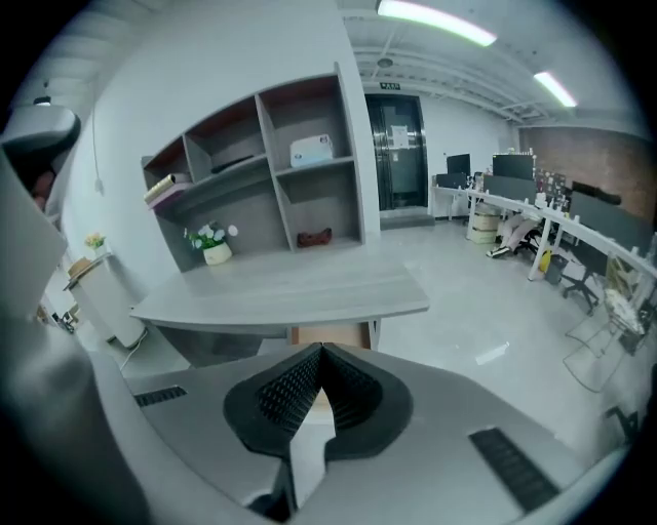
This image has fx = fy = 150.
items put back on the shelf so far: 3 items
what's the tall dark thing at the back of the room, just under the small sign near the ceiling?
a door
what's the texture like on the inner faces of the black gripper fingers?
they're covered in a grid of small raised bumps.
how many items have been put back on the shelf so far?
3 items
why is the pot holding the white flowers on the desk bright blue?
it's not blue, it's a pale cream colour
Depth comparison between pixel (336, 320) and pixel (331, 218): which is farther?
pixel (331, 218)
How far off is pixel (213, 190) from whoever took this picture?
roughly 370 mm
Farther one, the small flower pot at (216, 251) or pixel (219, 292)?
the small flower pot at (216, 251)
